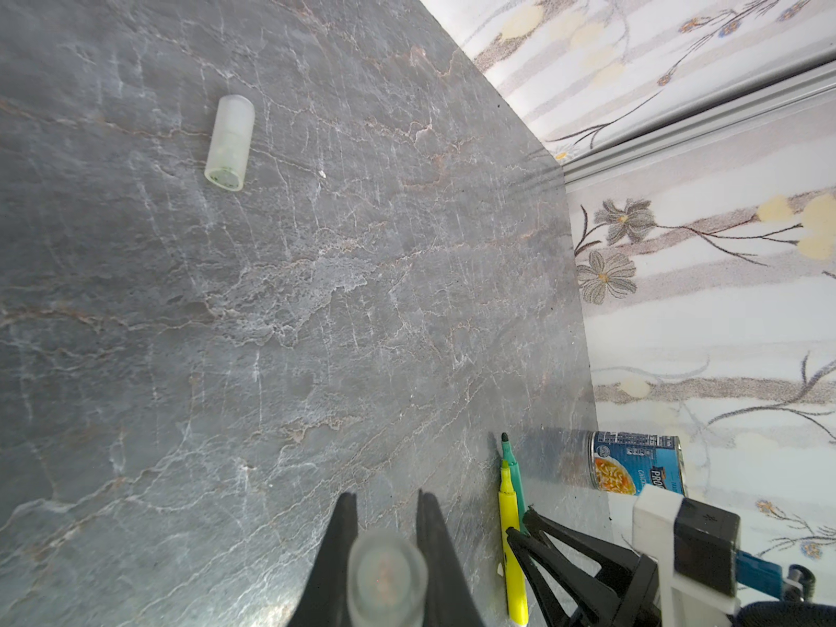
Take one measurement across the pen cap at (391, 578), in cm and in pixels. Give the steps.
Physical size ~ 1.5 cm
Endpoints: (347, 578), (427, 578)
Size in the image = 427 - 347 = 80 px
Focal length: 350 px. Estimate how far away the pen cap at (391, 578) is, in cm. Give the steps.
Distance = focal length * physical size / size in the image = 350 * 1.5 / 80 = 6.6 cm
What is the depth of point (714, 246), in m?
0.592
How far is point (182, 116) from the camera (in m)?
0.146
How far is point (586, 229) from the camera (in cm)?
72.0
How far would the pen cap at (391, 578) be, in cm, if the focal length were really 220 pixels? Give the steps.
Distance = focal length * physical size / size in the image = 220 * 1.5 / 80 = 4.1 cm
